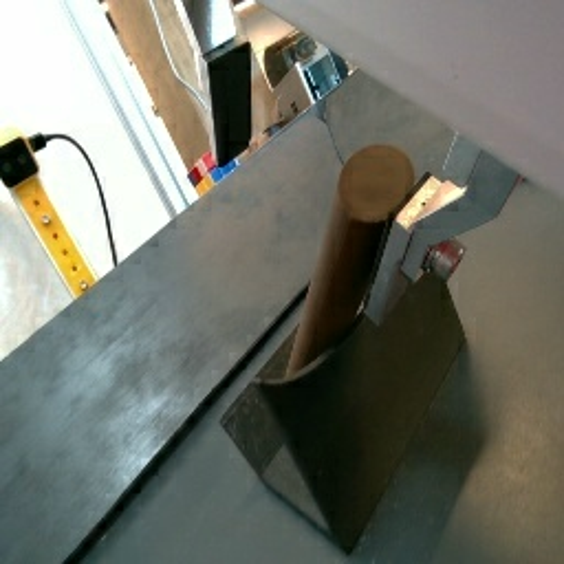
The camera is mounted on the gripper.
(1) How far away from the viewer does pixel (331, 364) sit (centimetres)?
Solution: The depth is 15.2cm.
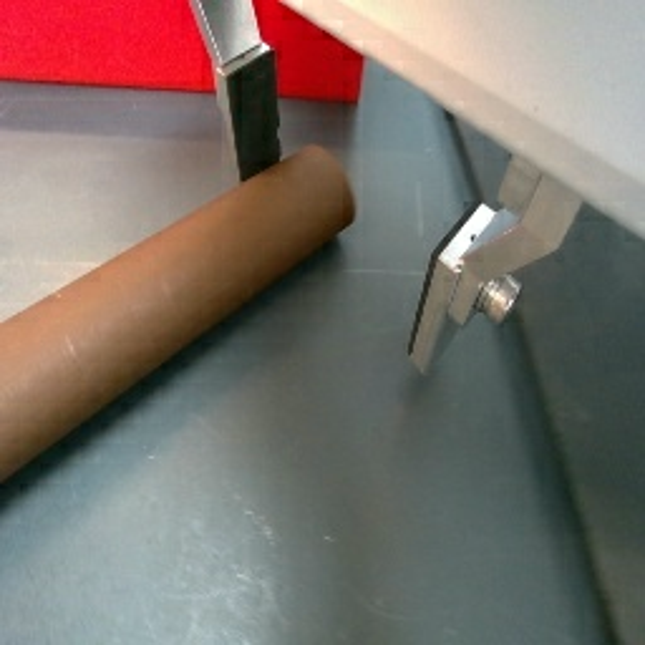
(2) How far away from the viewer does pixel (175, 517) sit (centimetres)?
Solution: The depth is 11.0cm.
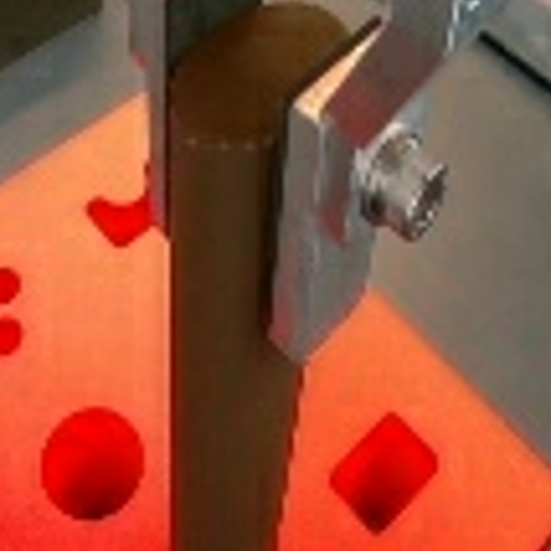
(3) How far away from the viewer does pixel (121, 218) sit (centimetres)?
Solution: The depth is 34.4cm.
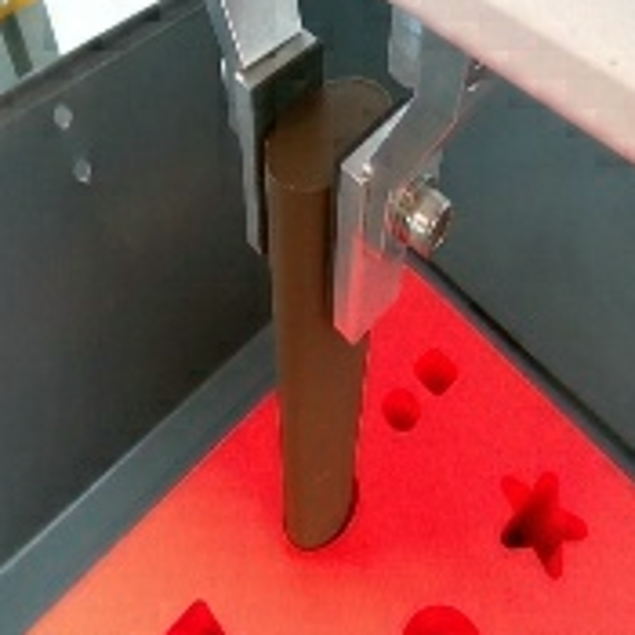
(4) How far away from the viewer does pixel (9, 270) sit (centimetres)?
Solution: The depth is 24.1cm.
